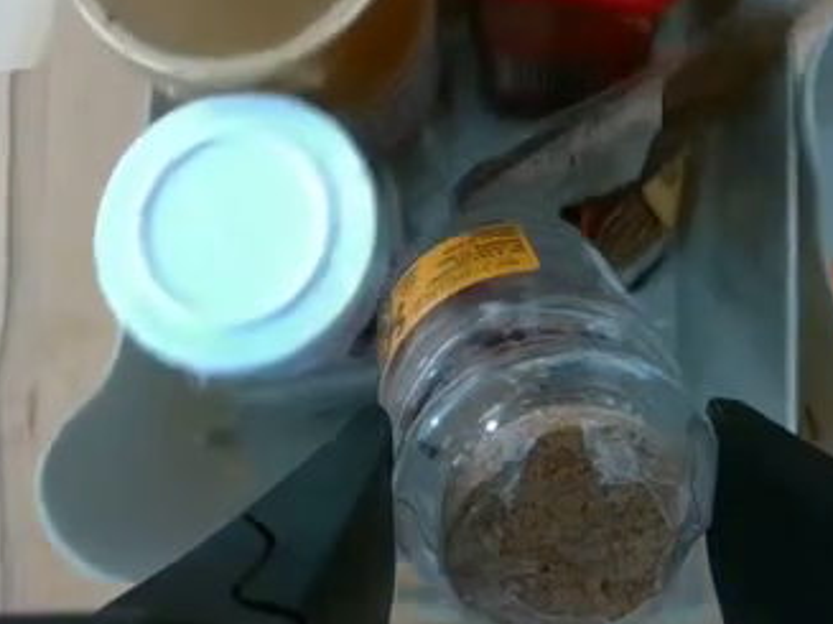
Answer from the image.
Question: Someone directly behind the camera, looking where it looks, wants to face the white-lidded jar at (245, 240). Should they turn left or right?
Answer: left

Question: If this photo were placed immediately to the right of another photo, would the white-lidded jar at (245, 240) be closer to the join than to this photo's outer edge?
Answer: yes

